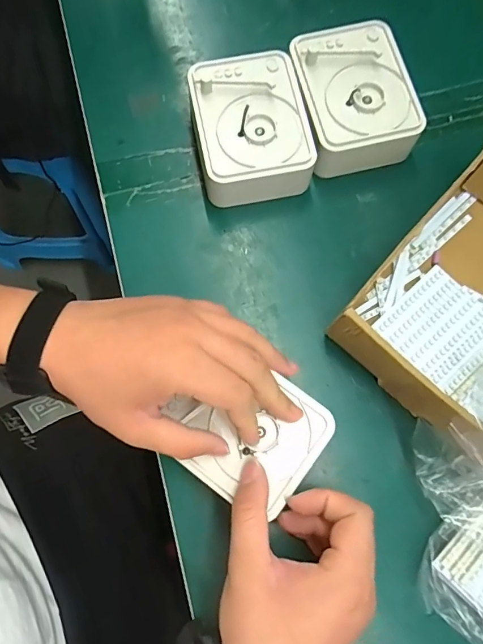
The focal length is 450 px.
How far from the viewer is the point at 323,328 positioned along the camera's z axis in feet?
1.30

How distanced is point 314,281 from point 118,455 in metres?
0.27

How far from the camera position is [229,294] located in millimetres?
398

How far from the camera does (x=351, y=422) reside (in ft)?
1.23

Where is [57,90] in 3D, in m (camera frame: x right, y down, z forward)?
(-0.219, -0.275, 0.532)

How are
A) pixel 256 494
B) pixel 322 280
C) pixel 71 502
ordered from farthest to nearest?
pixel 71 502, pixel 322 280, pixel 256 494

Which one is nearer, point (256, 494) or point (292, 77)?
point (256, 494)

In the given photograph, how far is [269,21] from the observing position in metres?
0.47

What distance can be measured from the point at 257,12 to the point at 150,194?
228mm

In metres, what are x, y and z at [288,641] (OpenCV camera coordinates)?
(0.026, 0.179, 0.243)

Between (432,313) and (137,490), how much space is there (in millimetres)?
340

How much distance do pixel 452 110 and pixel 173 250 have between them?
0.31 metres

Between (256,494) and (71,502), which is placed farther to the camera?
(71,502)

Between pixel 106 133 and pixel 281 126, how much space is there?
0.18 m

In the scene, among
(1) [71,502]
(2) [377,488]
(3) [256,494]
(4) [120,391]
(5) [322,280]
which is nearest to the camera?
(4) [120,391]

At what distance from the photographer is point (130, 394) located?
265 millimetres

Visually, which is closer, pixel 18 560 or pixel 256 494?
pixel 256 494

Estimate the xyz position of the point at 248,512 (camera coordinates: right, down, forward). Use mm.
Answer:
(4, 125, 288)

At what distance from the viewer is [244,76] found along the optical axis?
409mm

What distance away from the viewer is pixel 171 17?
0.48 m

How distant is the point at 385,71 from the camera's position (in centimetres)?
41.0

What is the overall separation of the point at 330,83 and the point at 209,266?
19.5cm

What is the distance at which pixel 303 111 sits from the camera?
403mm
